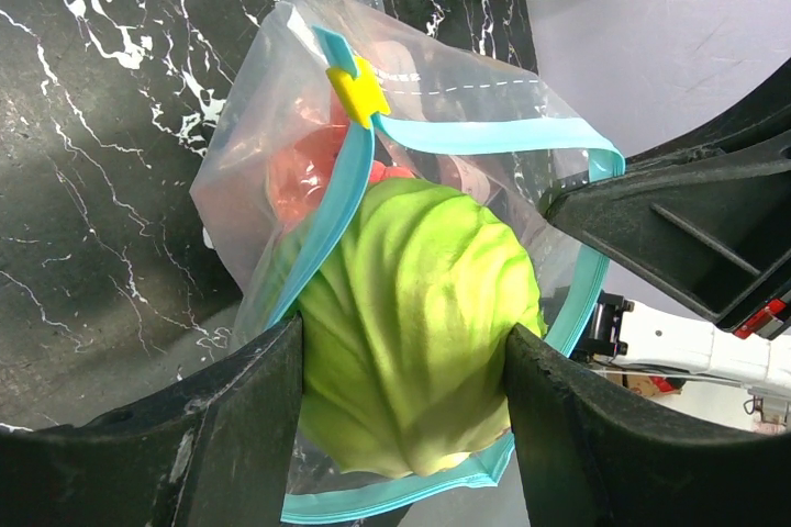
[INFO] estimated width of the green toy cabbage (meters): 0.060
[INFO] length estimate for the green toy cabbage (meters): 0.086
